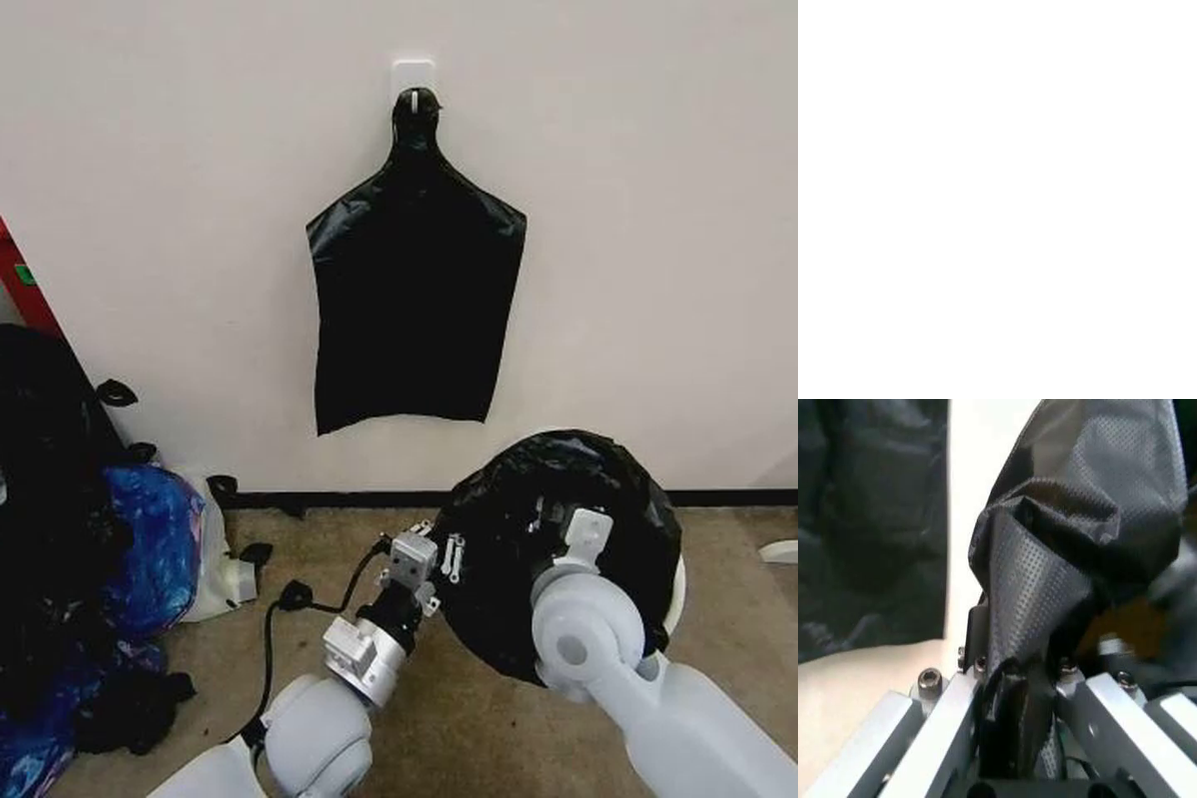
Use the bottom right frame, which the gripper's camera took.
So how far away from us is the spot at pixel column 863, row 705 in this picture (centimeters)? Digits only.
39.7

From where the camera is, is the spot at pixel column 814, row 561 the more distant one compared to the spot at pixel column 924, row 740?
yes

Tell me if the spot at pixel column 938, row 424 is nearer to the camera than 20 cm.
no

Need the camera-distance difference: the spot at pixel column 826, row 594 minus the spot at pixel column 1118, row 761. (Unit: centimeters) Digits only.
25.6

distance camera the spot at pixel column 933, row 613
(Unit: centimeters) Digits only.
40.5

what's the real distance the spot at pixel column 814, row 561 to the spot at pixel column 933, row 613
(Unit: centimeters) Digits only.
16.2

